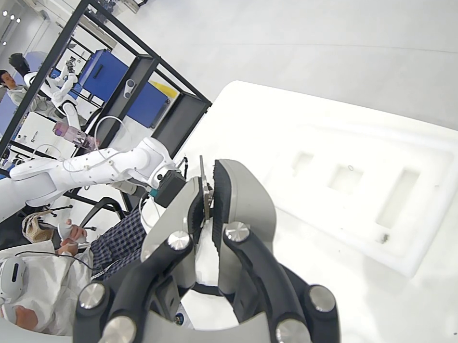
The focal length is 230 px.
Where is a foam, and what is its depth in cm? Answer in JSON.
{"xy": [428, 205], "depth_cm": 31.1}
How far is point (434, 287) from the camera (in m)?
0.29
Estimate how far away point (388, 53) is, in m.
1.08
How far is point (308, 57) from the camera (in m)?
1.42
